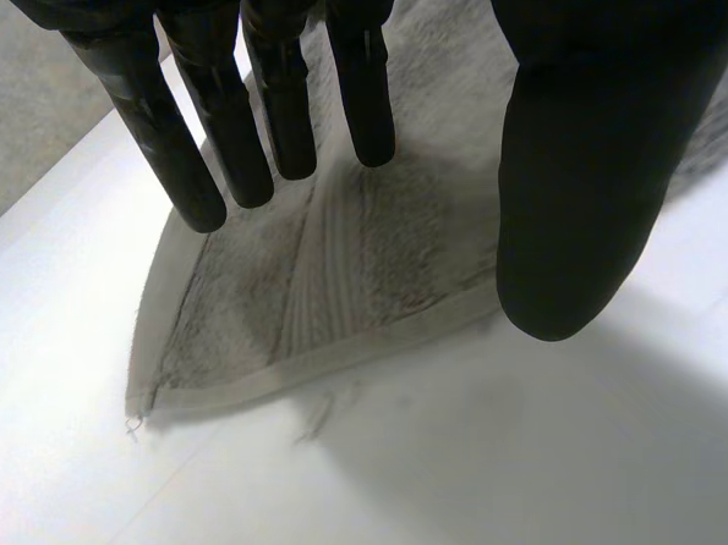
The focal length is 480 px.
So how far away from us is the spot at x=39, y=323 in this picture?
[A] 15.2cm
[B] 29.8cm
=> [B]
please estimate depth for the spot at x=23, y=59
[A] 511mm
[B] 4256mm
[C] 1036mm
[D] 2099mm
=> [A]
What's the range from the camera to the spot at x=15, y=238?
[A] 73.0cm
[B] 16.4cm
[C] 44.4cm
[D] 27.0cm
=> [C]
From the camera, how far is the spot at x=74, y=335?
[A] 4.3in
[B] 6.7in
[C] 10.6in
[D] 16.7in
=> [C]
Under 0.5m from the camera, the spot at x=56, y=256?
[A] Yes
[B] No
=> [A]
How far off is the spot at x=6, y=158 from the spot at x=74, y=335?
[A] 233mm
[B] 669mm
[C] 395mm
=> [C]
